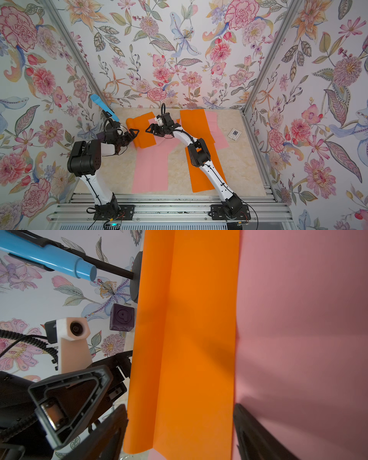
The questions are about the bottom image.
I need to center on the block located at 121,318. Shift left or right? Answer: Left, judging by the image.
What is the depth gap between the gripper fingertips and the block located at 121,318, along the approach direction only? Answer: Looks like 0.267m.
